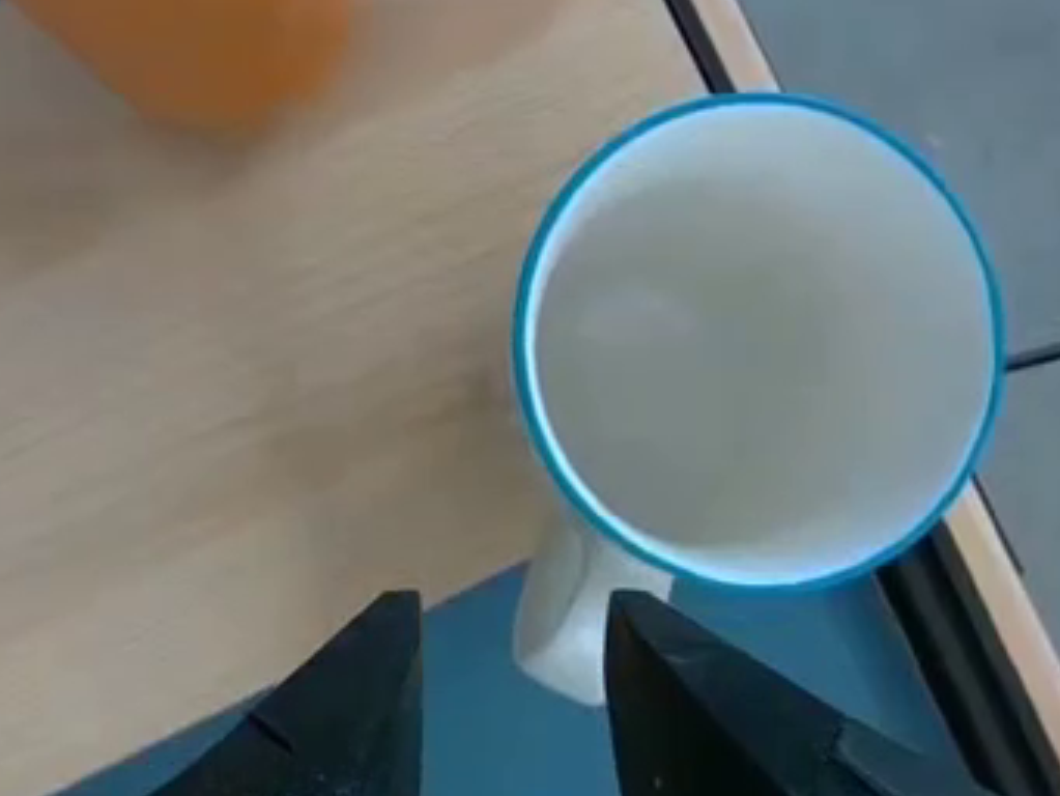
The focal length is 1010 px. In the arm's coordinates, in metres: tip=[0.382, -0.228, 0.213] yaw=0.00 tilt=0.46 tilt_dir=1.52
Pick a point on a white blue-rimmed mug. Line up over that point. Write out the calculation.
White blue-rimmed mug: pixel (825, 405)
Going straight down, the gripper lands at: (462, 603)
Offset right in the image ≈ 0.065 m
Offset up in the image ≈ 0.041 m
Image right, in the arm's axes = (cos(yaw), sin(yaw)) = (cos(0.00), sin(0.00)) = (1.000, 0.000)
Image up, in the arm's axes = (-sin(yaw), cos(yaw)) = (0.000, 1.000)
Move = offset right × image right + offset up × image up = 0.065 × (1.000, 0.000) + 0.041 × (0.000, 1.000) = (0.065, 0.041) m
New position = tip + move = (0.382, -0.228) + (0.065, 0.041) = (0.447, -0.187) m
Length of the move = √(0.065² + 0.041²) = 0.077 m
Already lined up (within 0.02 m)? 0.077 ≥ 0.02, so no
